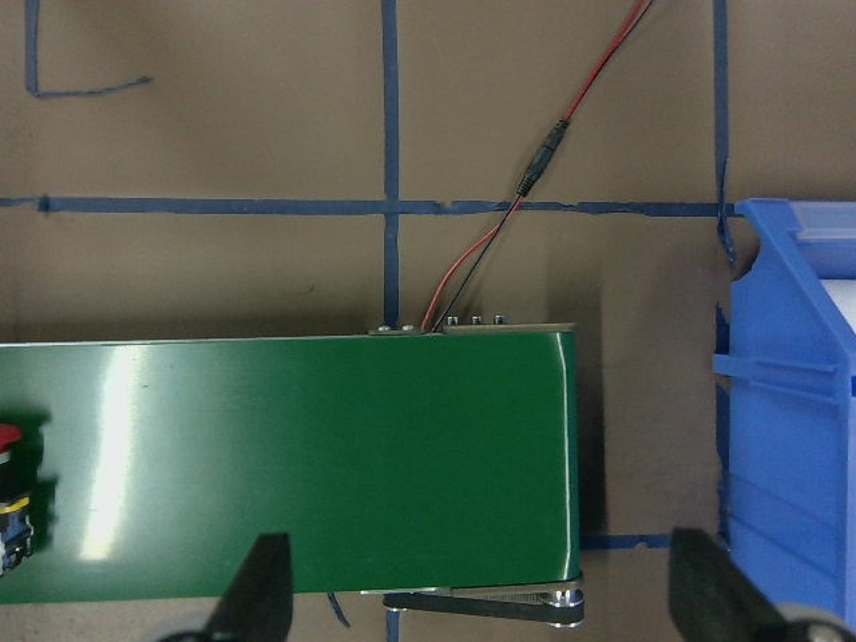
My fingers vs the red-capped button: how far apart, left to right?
24.9 cm left
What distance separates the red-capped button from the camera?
about 34.6 cm
